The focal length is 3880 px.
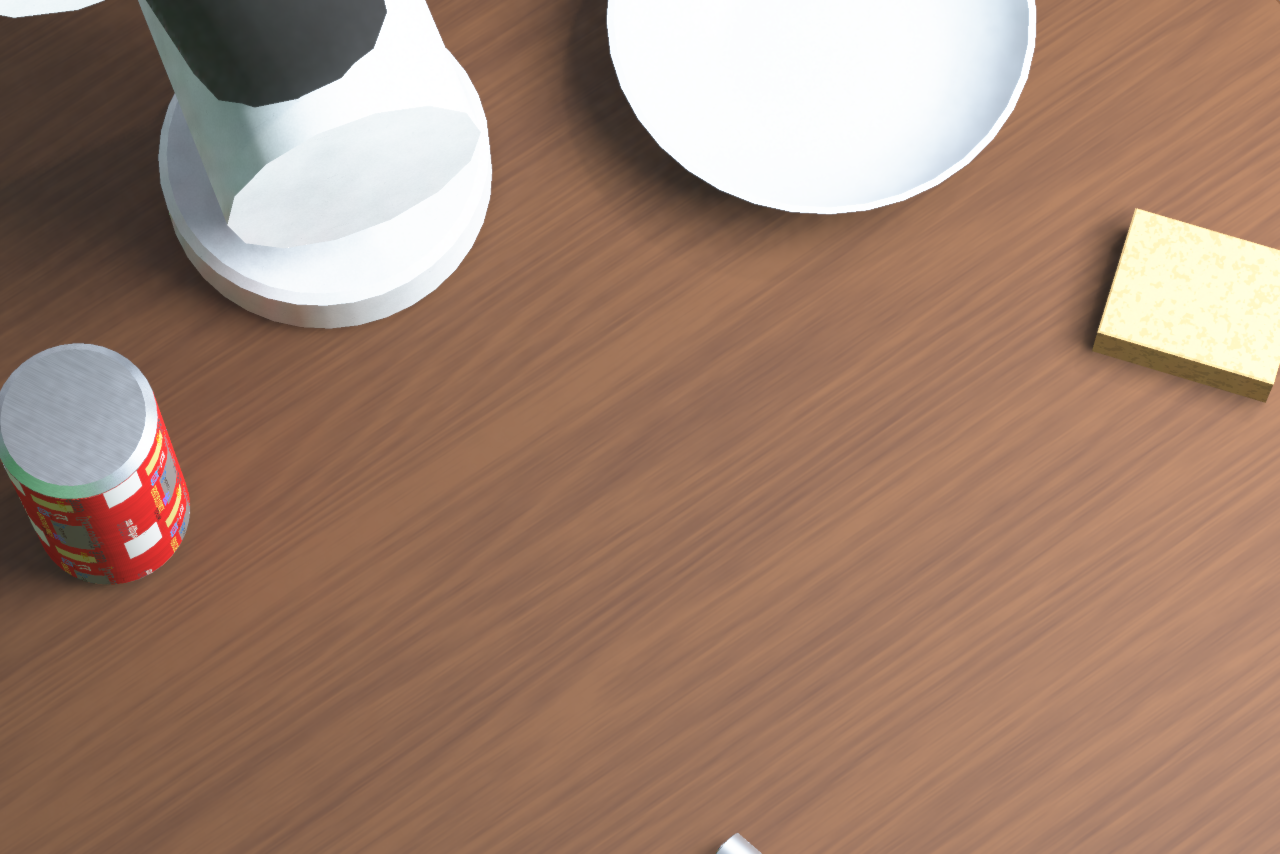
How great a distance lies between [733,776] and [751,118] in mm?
299

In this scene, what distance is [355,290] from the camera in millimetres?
1656

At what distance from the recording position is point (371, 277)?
1.657m

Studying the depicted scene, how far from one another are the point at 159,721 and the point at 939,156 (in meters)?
0.415

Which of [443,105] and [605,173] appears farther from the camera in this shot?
[605,173]

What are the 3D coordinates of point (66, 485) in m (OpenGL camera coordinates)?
(-0.227, -0.023, -1.534)

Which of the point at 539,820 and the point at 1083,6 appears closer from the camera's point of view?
the point at 539,820

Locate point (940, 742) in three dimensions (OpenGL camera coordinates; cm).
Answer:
(12.6, -13.2, -162.3)

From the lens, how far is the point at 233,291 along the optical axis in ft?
5.489

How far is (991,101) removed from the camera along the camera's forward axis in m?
1.691

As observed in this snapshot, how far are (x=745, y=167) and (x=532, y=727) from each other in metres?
0.265

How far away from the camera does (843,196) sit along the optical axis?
168.1 cm

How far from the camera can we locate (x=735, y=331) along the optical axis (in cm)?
168.6

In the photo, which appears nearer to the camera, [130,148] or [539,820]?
[539,820]

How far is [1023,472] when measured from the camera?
5.456 ft

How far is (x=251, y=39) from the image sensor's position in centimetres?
146.7

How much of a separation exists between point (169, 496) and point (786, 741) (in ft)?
0.907
